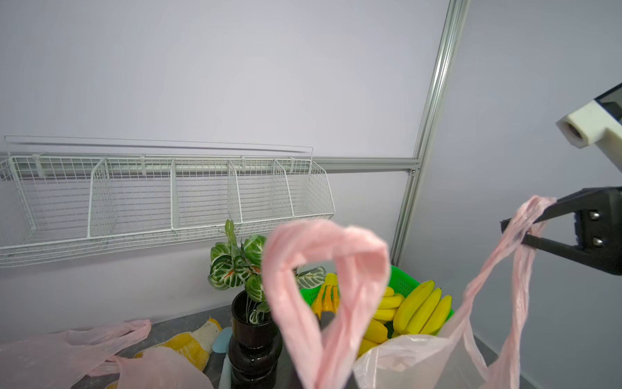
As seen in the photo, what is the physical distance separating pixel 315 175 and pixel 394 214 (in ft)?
1.364

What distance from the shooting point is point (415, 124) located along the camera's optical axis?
806mm

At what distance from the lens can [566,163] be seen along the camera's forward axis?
52.6 cm

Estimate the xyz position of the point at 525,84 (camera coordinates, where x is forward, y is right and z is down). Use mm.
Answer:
(589, 549, -264)

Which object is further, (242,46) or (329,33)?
(329,33)

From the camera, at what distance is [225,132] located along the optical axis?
54.6 centimetres

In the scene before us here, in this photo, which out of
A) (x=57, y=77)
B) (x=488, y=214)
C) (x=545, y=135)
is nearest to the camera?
(x=57, y=77)

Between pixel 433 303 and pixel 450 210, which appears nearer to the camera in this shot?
pixel 433 303

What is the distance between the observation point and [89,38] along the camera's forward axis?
1.303 ft

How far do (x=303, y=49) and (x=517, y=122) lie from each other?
1.902 feet

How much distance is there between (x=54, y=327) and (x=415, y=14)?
1.168m

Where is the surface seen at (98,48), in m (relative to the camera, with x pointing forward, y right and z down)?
(0.406, -0.367, -0.236)

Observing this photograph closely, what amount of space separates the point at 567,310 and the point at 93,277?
1090mm

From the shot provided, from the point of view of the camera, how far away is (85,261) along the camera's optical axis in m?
0.518

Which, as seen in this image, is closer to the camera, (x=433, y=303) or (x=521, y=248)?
(x=521, y=248)

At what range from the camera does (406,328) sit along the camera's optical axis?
0.567 m

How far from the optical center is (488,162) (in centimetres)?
67.0

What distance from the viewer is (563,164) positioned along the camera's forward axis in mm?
530

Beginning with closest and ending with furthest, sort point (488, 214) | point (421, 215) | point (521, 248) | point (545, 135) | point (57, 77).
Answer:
point (521, 248)
point (57, 77)
point (545, 135)
point (488, 214)
point (421, 215)

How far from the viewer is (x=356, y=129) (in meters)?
0.703

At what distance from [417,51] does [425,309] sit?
0.695 meters

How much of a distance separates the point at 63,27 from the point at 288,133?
16.75 inches

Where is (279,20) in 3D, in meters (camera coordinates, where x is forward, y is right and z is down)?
(0.517, -0.069, -0.361)
